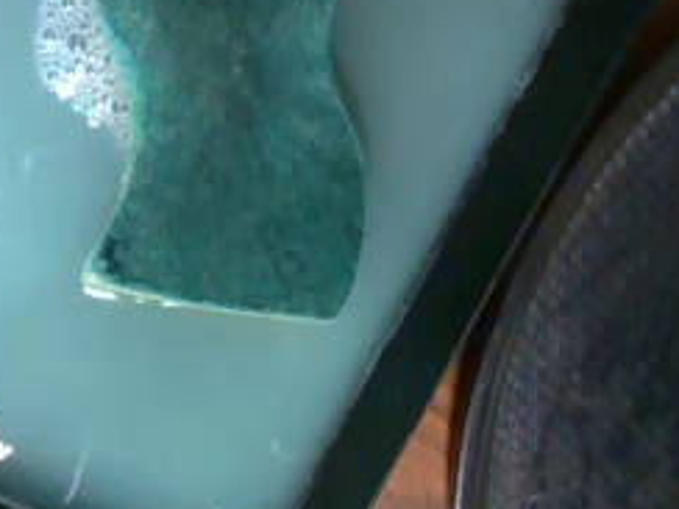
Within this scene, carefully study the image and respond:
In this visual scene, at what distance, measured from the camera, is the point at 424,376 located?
244 millimetres

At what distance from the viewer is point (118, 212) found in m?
0.230

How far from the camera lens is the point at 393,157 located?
249 millimetres

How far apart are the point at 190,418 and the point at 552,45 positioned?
141 mm

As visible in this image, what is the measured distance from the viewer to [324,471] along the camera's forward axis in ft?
0.835

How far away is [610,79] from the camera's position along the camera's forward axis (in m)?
0.248

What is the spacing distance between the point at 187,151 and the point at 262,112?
2.1cm

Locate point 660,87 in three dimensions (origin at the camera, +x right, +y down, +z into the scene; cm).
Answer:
(8.6, -4.5, 25.5)

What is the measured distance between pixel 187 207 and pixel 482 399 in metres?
0.096

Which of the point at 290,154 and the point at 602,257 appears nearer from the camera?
the point at 290,154

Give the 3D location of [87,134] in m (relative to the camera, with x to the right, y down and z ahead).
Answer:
(-0.066, -0.031, 0.235)

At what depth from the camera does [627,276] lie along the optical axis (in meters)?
0.263

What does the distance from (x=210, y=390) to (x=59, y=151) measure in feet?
0.248

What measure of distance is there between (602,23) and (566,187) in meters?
0.043

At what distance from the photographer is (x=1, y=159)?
232 mm

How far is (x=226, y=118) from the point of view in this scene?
228 millimetres

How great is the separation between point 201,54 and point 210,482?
117mm

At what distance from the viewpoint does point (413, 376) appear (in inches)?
9.68

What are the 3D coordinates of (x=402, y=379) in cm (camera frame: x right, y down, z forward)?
(1.7, 3.5, 24.8)

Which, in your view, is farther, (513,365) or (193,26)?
(513,365)
